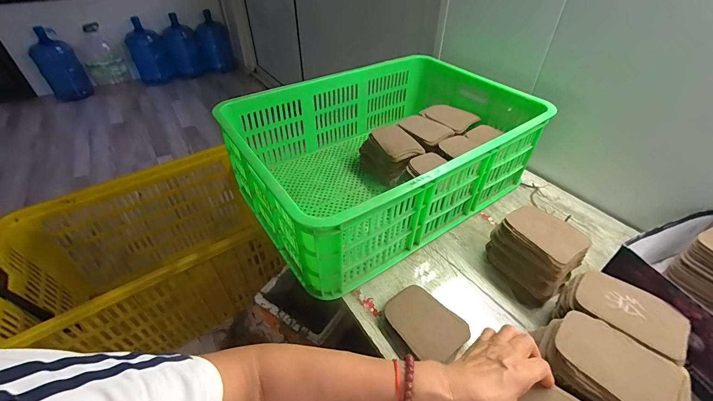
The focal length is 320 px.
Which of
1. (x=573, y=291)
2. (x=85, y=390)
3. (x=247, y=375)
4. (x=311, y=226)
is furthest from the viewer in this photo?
(x=573, y=291)

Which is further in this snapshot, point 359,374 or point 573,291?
point 573,291

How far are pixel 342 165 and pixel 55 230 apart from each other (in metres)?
1.03

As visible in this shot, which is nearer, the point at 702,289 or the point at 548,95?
the point at 702,289

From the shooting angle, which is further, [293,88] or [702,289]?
[293,88]

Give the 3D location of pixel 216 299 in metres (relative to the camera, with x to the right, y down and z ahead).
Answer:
(-0.422, 0.299, 0.950)

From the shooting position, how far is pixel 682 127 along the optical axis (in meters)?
0.57

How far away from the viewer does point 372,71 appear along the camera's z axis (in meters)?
0.86

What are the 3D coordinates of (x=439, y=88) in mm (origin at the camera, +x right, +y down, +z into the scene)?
(240, -326, 915)

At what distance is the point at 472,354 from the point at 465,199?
345 mm

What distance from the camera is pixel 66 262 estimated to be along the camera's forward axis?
1126mm

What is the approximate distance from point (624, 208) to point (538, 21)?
57.9 cm

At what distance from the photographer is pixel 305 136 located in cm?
84.2

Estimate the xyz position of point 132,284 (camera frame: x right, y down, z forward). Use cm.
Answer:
(-52.9, 19.8, 74.4)

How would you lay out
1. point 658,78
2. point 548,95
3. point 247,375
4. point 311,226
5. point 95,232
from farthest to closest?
1. point 95,232
2. point 548,95
3. point 658,78
4. point 311,226
5. point 247,375

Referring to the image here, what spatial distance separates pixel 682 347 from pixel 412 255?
37.5 centimetres

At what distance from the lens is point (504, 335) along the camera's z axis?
0.37 metres

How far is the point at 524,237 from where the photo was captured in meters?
0.53

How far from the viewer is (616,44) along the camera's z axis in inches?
24.28

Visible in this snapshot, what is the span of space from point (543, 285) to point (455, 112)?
0.50 metres

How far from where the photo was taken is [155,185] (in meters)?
1.18

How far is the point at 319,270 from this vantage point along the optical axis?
1.605ft

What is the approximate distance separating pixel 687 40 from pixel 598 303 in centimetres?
50.2
